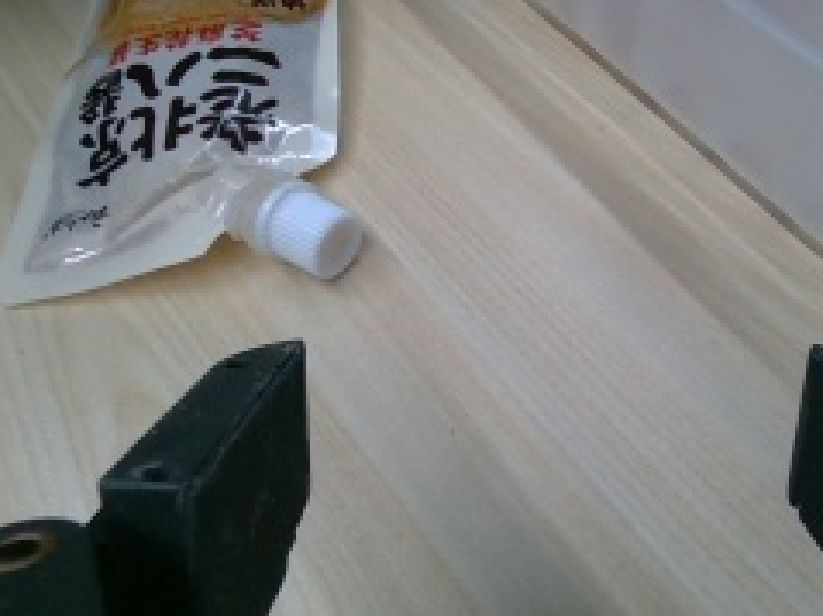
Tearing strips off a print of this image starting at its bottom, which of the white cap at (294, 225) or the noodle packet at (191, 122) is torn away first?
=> The white cap.
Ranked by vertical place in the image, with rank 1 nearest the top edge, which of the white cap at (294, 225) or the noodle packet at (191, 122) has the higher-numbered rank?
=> The white cap.
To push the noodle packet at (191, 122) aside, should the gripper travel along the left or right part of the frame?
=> Left.
